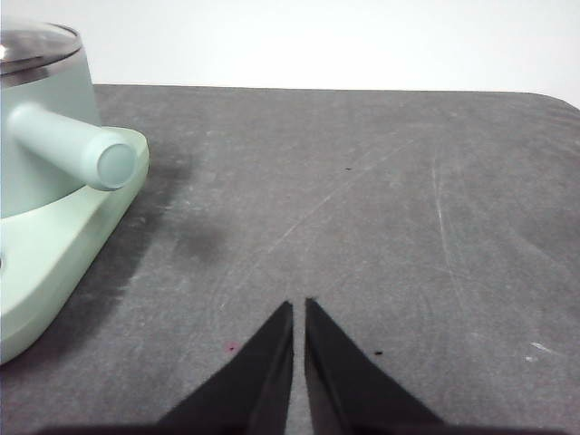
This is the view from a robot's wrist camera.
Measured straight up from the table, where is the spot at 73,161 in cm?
11.0 cm

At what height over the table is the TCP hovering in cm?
11.5 cm

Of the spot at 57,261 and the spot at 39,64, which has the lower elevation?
the spot at 57,261

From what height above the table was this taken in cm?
20.9 cm

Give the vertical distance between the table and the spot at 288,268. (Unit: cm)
0.0 cm

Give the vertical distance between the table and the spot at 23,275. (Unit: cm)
5.5 cm

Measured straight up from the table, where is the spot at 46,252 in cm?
5.5 cm

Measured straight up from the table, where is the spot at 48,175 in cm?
7.6 cm

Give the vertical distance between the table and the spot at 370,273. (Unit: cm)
0.0 cm

